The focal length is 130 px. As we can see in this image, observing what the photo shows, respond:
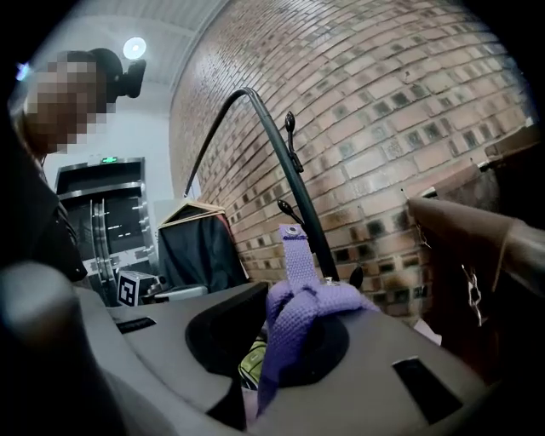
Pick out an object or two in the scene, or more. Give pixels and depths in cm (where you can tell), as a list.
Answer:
- dark garment (200,246): 70.5 cm
- wooden hanger (187,208)
- purple woven strap (294,312)

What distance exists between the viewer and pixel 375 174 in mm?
296

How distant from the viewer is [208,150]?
2.945 feet

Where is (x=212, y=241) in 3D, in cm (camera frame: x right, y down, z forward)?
(-36.9, 14.8, 74.0)

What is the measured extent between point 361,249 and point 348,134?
0.36 metres

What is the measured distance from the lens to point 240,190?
69.3cm

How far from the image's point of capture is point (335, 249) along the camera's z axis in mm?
406

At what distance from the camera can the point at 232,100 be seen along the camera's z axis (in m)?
0.32

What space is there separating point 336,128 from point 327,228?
0.33 meters

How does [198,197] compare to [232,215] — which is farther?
[198,197]

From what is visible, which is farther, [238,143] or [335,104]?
[238,143]

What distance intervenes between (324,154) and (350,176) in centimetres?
11.3

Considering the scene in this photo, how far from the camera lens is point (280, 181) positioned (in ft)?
1.69

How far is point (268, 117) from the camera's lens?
0.24 meters

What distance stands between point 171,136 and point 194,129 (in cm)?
177.1

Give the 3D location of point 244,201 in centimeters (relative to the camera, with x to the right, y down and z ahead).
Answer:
(-15.0, -8.6, 68.2)

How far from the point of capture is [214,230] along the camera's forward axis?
0.77 meters

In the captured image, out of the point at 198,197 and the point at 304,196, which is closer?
the point at 304,196
